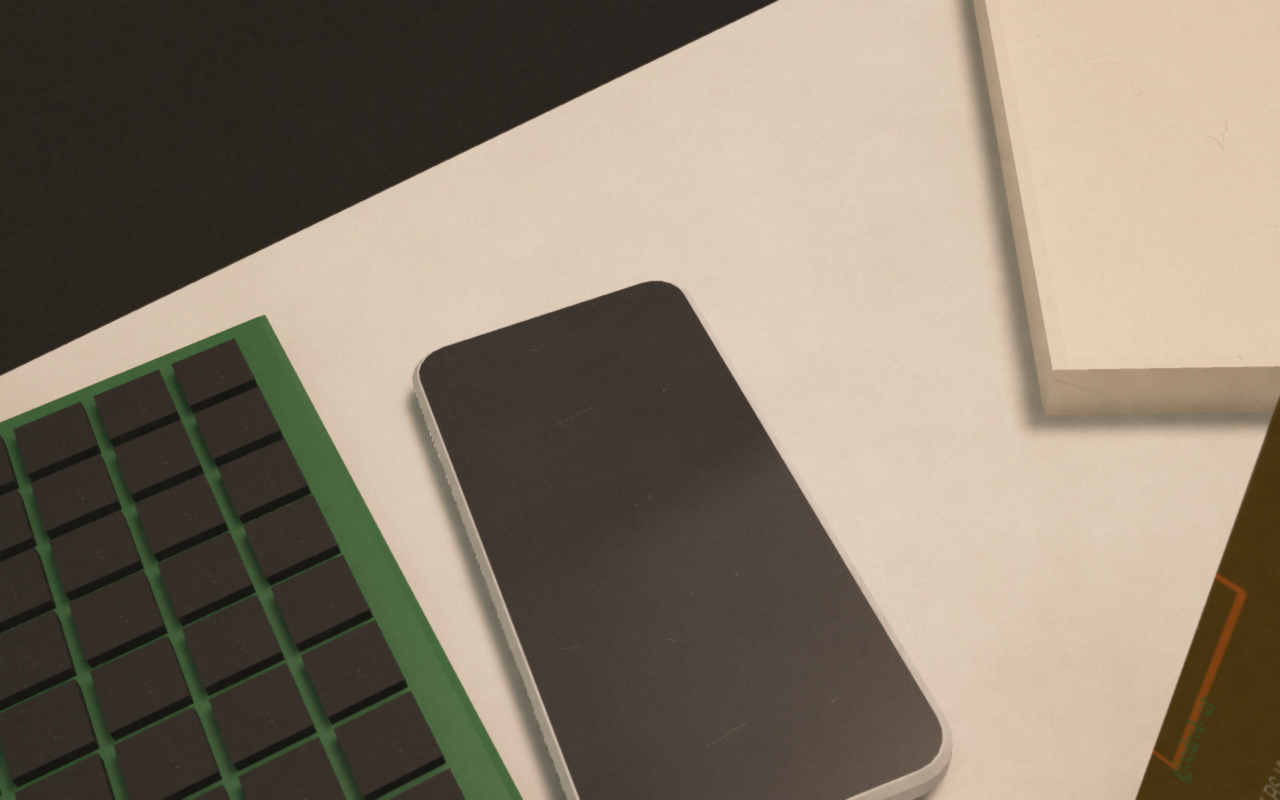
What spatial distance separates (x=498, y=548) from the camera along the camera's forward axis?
30.7cm

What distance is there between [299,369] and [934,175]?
177 mm

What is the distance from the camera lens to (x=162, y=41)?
488mm

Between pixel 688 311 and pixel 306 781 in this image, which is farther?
pixel 688 311

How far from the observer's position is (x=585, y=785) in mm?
268

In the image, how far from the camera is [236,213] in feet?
1.793

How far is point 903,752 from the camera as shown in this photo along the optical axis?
267 mm

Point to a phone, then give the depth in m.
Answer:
(669,567), 0.300 m

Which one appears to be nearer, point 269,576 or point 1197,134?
point 269,576

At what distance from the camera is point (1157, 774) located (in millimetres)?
189

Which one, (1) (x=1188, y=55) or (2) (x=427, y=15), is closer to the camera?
(1) (x=1188, y=55)

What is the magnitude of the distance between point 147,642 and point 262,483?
42mm

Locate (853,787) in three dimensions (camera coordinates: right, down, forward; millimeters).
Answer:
(39, 71, 263)

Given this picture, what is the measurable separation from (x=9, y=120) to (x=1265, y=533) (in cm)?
43.8

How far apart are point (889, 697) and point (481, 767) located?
7.9 centimetres

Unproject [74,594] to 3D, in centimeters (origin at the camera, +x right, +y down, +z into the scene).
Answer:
(-11.8, 4.1, 30.0)

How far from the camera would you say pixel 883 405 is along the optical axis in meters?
0.336

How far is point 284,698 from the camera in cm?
27.6
